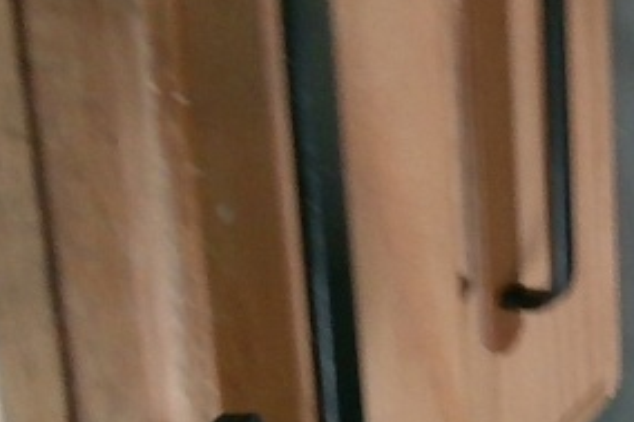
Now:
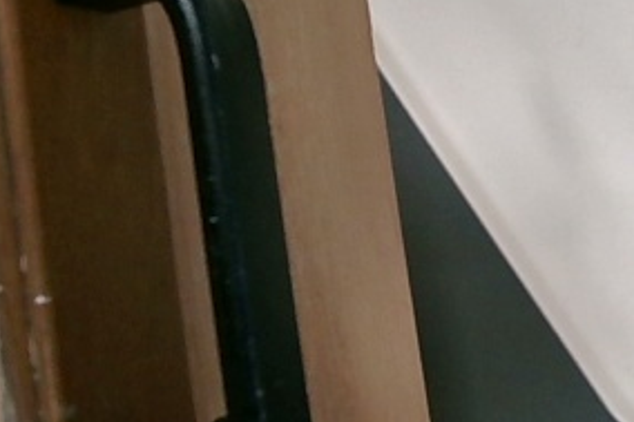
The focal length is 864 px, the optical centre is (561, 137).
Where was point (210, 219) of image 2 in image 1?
moved
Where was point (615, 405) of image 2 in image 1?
out of view
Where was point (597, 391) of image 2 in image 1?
out of view
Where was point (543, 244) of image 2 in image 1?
out of view
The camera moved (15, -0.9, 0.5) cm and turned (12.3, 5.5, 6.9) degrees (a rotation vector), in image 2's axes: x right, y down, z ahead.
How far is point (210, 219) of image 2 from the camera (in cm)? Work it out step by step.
Same point in image 1: it moved, so can't triangulate
Depth ≈ 13.2 cm
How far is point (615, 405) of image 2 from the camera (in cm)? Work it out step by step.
Same point in image 1: out of view, so can't triangulate
Depth ≈ 39.2 cm
